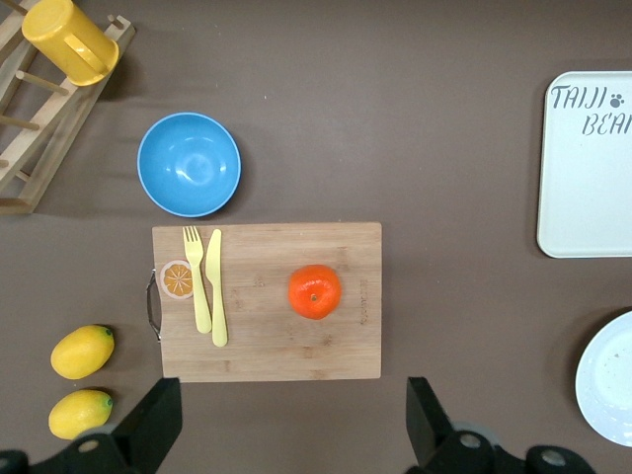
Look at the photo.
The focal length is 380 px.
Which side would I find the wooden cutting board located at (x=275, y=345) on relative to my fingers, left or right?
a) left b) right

a)

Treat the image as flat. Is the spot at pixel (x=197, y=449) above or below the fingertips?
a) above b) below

b)

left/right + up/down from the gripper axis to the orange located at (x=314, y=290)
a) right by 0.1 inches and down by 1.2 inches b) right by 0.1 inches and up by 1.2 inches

a)

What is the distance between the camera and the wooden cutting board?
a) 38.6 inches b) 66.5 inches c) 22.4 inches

c)

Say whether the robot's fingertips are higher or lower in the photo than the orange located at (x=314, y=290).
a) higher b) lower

b)

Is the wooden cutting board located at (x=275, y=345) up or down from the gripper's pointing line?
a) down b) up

a)

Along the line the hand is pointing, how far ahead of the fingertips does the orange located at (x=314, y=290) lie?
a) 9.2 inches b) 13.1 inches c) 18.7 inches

b)

